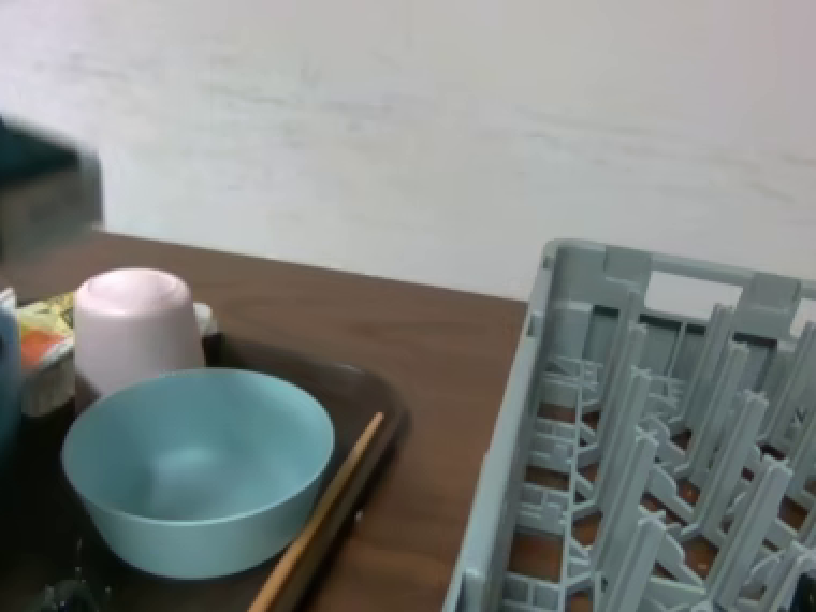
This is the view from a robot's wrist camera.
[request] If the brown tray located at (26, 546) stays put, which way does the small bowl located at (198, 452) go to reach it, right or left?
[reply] left
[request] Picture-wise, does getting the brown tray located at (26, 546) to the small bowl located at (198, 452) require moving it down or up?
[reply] up
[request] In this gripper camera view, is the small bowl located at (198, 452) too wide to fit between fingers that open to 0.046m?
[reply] yes
